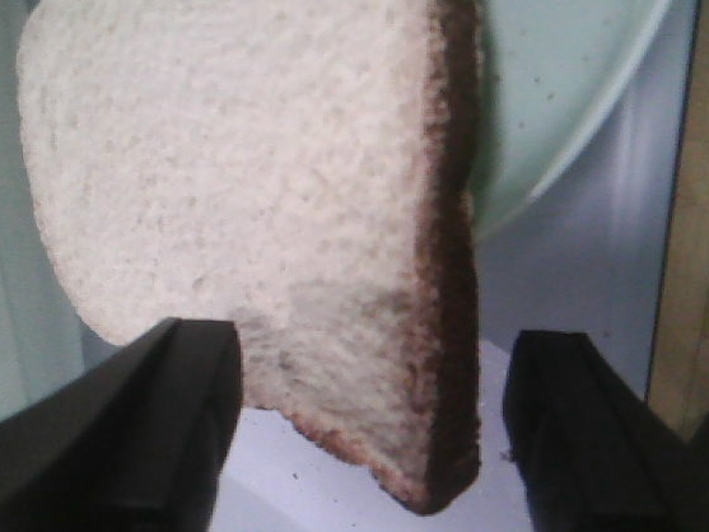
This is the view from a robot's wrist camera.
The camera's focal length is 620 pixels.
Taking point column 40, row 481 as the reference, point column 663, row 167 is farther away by 39 millimeters.
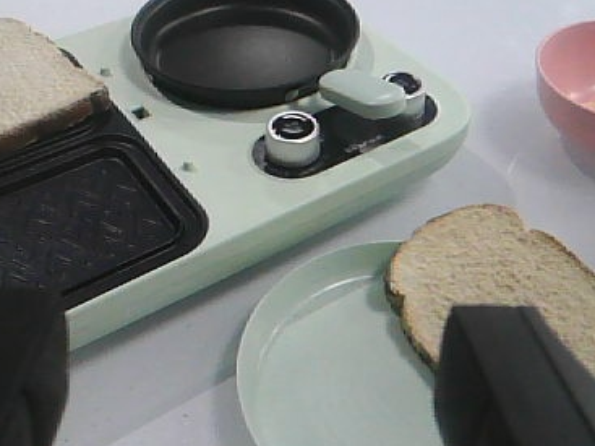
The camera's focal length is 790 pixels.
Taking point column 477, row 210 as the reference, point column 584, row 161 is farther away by 94 millimeters.
